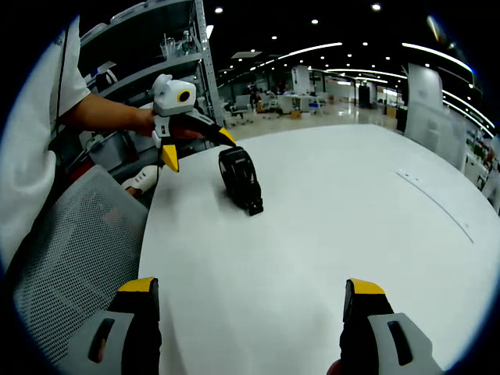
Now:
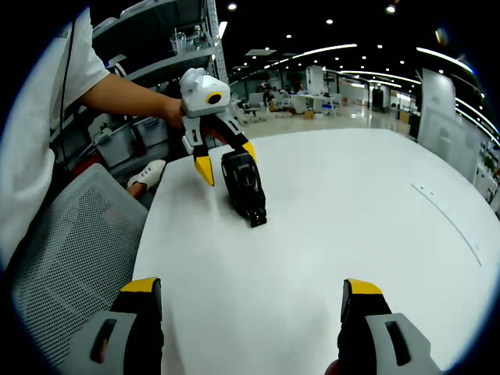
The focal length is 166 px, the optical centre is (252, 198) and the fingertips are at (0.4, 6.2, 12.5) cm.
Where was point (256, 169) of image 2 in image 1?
[251, 163]
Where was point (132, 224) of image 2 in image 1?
[133, 223]
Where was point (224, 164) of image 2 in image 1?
[222, 160]
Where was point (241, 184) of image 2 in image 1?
[239, 177]
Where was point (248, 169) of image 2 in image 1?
[245, 163]
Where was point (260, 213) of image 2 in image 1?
[257, 202]
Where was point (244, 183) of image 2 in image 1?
[241, 175]
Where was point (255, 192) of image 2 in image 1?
[251, 184]
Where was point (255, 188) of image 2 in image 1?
[251, 180]
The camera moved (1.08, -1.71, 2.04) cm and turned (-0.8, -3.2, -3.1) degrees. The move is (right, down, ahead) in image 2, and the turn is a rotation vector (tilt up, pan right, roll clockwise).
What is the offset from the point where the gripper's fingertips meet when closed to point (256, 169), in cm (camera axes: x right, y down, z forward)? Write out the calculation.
Same point in image 1: (251, 163)
Lens distortion: small
Without the rotation = (251, 163) rotated by (0.8, 3.2, 3.1) degrees = (262, 161)
Parallax in y = 161 − 169 = -8 px, too small to triangulate
Depth ≈ 23.9 cm
Right of the camera = (x − centre x) × depth ÷ focal length = (256 − 252) × 23.9 ÷ 166 = 0.6 cm
Down from the camera = (y − centre y) × depth ÷ focal length = (169 − 198) × 23.9 ÷ 166 = -4.2 cm
From the fingertips = (right, down, depth) − fingertips = (0.6, -4.2, 23.9) − (0.4, 6.2, 12.5) = (0.2, -10.4, 11.4) cm
Between the fingers? no
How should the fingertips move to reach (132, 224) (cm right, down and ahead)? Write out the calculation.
Same point in image 1: (133, 223)
Lens distortion: too large to triangulate
Depth ≈ 25.6 cm
Right of the camera ≈ -23.1 cm
Down from the camera ≈ 5.0 cm
From the fingertips = (right, down, depth) − fingertips = (-23.1, 5.0, 25.6) − (0.4, 6.2, 12.5) = (-23.5, -1.2, 13.1) cm
Between the fingers? no
